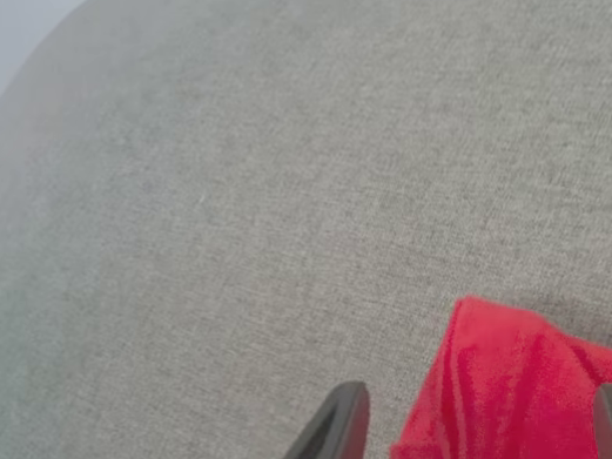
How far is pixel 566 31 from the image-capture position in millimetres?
201

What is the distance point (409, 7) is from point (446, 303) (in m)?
0.157

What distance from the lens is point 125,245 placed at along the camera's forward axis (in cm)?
29.6

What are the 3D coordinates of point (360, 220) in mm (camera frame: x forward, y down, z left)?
(212, -3, -19)

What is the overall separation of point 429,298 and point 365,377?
31 mm

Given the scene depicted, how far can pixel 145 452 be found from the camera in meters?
0.221

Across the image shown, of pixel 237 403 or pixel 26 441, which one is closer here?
pixel 237 403

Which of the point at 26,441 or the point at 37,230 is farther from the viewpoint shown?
the point at 37,230

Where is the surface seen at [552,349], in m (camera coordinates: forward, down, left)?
(0.123, 0.027, -0.056)

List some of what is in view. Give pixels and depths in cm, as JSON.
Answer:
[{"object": "counter", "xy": [546, 110], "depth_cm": 18.5}]

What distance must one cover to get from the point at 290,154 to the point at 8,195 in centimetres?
23.9

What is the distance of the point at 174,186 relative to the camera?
0.298 meters

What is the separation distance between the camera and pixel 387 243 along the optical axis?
19.8cm

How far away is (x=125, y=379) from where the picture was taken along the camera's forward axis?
24.7 cm

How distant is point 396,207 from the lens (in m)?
0.204

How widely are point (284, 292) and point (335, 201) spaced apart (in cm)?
3.9

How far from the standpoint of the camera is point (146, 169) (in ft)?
1.063

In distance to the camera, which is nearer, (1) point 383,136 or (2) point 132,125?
(1) point 383,136
